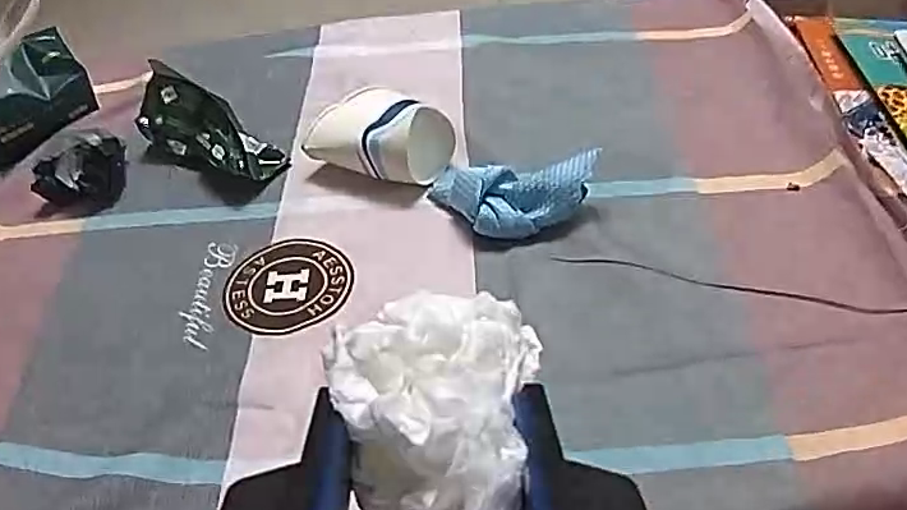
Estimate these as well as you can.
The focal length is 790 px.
Question: First claim: the paper cup is not nearer the camera than the white tissue wad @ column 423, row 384. Second claim: the white tissue wad is not nearer the camera than the paper cup. Which is mistaken, the second claim or the first claim?
Answer: The second claim.

Question: Which of the white tissue wad or the paper cup could a straight wire from the camera reach only using the longer length?
Answer: The paper cup.

Question: Of the left or right border of the picture, which does the round logo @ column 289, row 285 sit away from?
Answer: Right.

Question: If you ran np.flipud on the photo, which side would the round logo appear on, left or right?
Answer: Left.

Question: To drag a selection box from the center of the paper cup to the center of the round logo in top-origin pixel coordinates, would the y displacement be negative or positive?
Answer: Positive.

